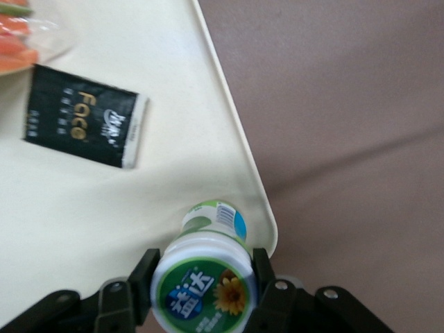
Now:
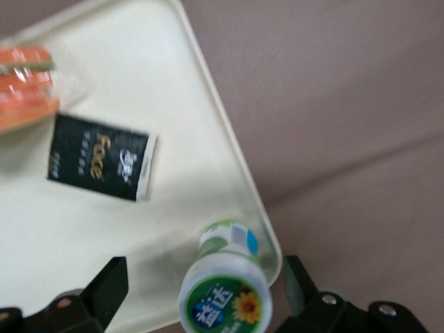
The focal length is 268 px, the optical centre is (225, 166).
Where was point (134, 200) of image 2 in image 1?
[120, 167]
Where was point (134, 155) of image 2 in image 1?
[121, 117]
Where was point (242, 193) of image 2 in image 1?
[238, 164]
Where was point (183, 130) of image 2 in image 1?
[176, 92]
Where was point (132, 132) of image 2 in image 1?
[118, 90]
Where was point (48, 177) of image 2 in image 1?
[25, 139]
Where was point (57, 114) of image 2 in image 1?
[36, 67]
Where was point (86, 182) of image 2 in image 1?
[66, 144]
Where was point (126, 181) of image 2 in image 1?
[111, 145]
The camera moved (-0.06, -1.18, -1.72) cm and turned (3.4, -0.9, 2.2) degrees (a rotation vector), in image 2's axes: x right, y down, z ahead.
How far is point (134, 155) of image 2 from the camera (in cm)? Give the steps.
Match in image 1: (121, 117)
Lens distortion: small
Without the rotation = (121, 117) rotated by (-3.4, 0.9, -2.2) degrees = (125, 137)
Shift in y = 137 - 155 = -18 px
Pixels from centre = 137 - 166 = -29 px
Depth = (focal length × move down - pixels from centre × move ahead) / shift = (268 × (-1.18) - (-29) × (-1.72)) / (-18) = (-316.24 - 49.88) / (-18) = -366.12 / (-18) = 20.3 cm
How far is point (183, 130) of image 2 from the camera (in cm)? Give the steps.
Match in image 1: (176, 92)
Lens distortion: small
Without the rotation = (176, 92) rotated by (-3.4, 0.9, -2.2) degrees = (179, 111)
Shift in y = 111 - 130 = -19 px
Pixels from centre = 111 - 166 = -55 px
Depth = (focal length × move down - pixels from centre × move ahead) / shift = (268 × (-1.18) - (-55) × (-1.72)) / (-19) = (-316.24 - 94.6) / (-19) = -410.84 / (-19) = 21.6 cm
